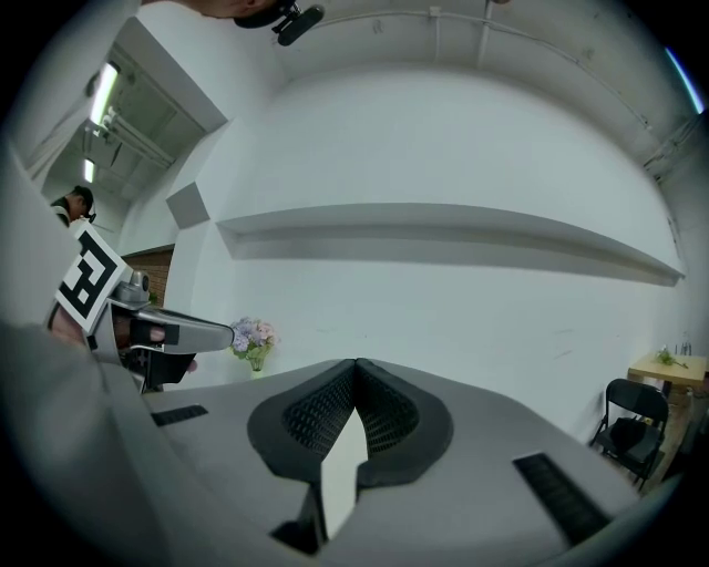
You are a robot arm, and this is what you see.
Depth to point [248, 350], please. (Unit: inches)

18

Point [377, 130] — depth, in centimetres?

59

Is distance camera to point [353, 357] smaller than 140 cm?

Yes

